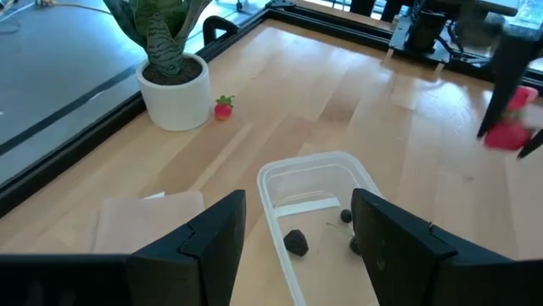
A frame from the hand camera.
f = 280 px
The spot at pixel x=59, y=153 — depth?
336 mm
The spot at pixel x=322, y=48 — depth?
629 mm
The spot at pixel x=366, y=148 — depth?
416 mm
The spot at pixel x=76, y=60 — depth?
2007 mm
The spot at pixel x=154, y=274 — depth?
43 mm
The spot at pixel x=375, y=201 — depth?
93 mm
